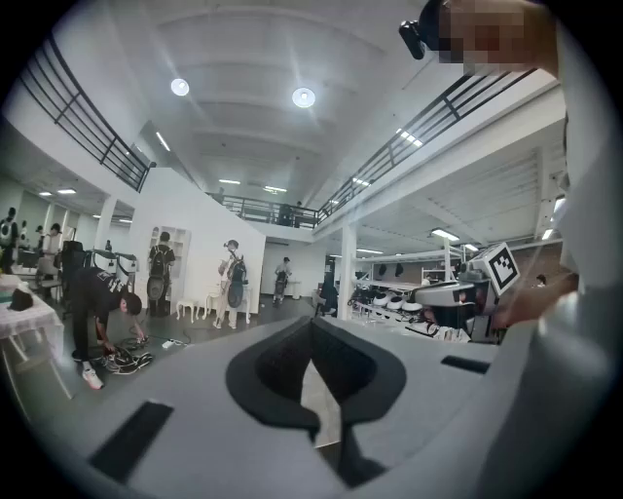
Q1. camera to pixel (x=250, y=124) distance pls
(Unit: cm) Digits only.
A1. 406.1

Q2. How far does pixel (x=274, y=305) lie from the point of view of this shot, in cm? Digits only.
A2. 474.9

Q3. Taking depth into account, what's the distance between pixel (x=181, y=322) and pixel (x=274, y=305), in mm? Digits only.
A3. 2946

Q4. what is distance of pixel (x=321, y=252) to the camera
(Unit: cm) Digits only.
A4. 657.0

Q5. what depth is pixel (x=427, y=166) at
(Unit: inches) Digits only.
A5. 58.6

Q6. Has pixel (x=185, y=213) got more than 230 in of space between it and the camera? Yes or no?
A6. No

